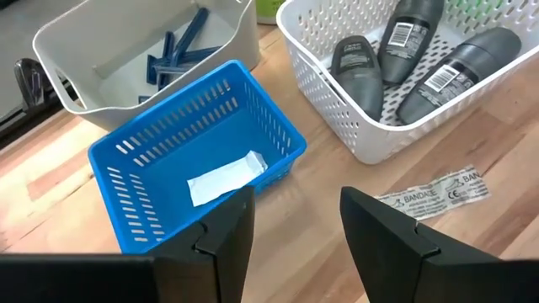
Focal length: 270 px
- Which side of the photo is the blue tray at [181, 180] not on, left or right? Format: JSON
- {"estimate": "right"}
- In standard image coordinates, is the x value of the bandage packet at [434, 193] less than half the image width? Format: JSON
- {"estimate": "no"}
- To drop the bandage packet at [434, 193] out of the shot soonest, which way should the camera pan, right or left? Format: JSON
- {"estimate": "left"}
